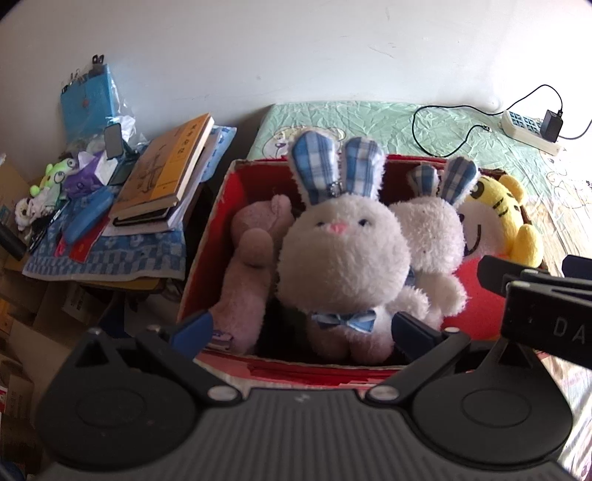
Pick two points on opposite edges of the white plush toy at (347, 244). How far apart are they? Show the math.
True span ≈ 7.3 cm
Edges: (277, 266), (400, 229)
Span in the image = √((400 − 277)² + (266 − 229)²) = 128 px
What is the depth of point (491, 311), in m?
0.170
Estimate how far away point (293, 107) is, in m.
0.572
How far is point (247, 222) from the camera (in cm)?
23.3
